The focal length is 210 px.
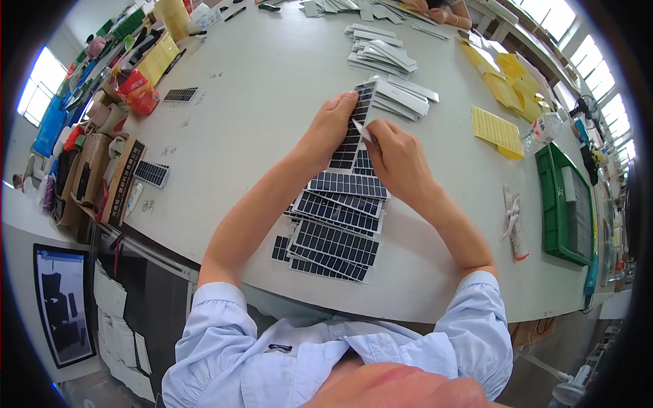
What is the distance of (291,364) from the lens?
0.166 meters

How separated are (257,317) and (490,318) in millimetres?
560

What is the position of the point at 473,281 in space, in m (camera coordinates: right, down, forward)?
(0.224, 0.106, 0.239)

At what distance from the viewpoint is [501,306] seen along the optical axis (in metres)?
0.172

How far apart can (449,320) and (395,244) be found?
0.166 metres

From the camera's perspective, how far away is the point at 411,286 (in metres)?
0.330

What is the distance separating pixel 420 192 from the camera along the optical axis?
9.44 inches

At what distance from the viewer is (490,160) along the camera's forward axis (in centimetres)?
37.8

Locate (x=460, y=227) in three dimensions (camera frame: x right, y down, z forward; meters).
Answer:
(0.193, 0.024, 0.248)

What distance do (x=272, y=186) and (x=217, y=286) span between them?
0.147 meters

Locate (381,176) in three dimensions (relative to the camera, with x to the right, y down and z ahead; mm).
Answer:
(73, -41, 249)

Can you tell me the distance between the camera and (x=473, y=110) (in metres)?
0.407

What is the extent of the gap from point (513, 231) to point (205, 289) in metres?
0.608

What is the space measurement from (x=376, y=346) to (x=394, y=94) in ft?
1.467

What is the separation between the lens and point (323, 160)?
9.97 inches

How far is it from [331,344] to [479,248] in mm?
256

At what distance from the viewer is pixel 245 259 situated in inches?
10.93

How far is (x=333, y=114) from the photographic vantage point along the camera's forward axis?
229 mm
